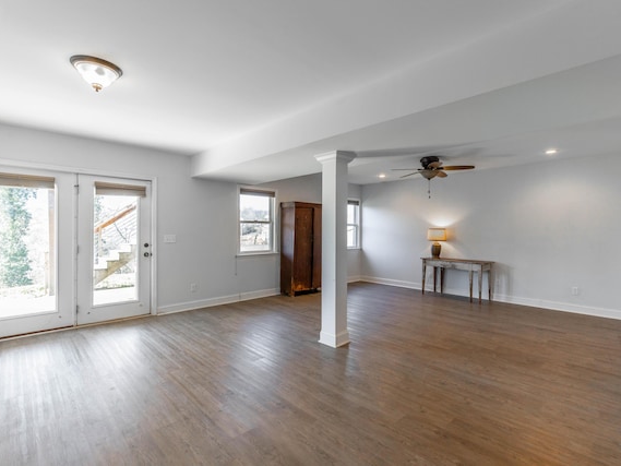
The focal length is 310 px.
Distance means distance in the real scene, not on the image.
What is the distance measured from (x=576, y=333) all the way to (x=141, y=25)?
18.6 feet

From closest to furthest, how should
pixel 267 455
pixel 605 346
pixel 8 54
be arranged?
1. pixel 267 455
2. pixel 8 54
3. pixel 605 346

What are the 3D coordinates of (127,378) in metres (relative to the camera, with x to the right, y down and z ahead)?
(-1.70, 1.34, 2.88)

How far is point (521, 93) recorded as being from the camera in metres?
2.07

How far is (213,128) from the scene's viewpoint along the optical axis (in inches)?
155

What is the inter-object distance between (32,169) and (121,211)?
1136 mm

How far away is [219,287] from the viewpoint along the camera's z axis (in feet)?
18.9

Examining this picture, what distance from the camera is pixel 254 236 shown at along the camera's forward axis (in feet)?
21.0

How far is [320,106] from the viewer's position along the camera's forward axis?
315 centimetres

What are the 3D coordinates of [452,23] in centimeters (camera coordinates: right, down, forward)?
(86, -127, 191)

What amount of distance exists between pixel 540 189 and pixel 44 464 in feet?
23.1

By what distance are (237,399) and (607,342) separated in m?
4.38

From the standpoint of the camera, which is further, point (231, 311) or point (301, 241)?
point (301, 241)

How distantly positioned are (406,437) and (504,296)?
192 inches

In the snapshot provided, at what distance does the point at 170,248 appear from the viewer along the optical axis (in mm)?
5162

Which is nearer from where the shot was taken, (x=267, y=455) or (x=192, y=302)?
(x=267, y=455)

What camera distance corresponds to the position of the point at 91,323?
174 inches

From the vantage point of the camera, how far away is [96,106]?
3215mm

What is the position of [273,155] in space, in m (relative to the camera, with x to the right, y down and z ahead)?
(-0.46, -0.95, 3.84)

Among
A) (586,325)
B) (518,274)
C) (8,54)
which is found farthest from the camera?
(518,274)

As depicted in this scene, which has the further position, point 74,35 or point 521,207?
point 521,207

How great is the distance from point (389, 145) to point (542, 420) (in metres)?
2.67

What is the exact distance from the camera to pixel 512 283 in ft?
19.2
